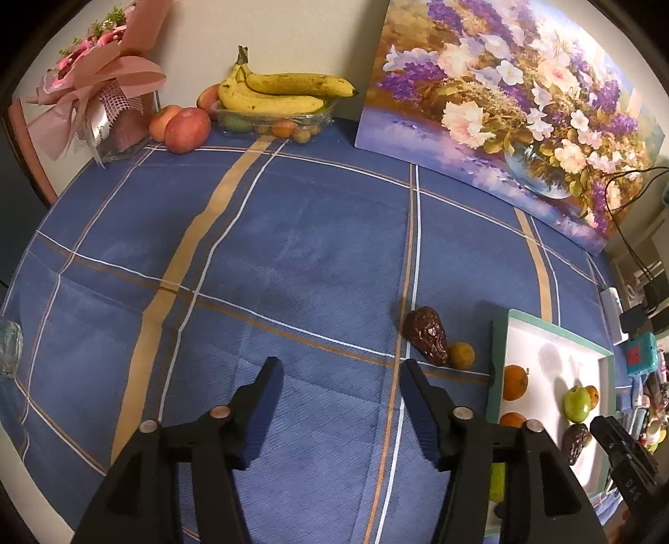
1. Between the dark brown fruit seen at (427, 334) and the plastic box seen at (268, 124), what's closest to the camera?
It's the dark brown fruit.
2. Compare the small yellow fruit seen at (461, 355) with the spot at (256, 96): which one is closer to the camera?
The small yellow fruit seen at (461, 355) is in front.
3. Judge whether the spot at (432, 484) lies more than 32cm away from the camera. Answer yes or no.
no
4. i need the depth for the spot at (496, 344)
22.1cm from the camera.
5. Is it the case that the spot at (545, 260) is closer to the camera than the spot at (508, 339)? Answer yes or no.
no
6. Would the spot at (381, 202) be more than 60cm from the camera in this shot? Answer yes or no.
no
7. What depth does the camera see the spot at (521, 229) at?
The camera is 32.3cm from the spot at (521, 229).
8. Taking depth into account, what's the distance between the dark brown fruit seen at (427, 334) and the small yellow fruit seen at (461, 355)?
It comes to 4.0cm.
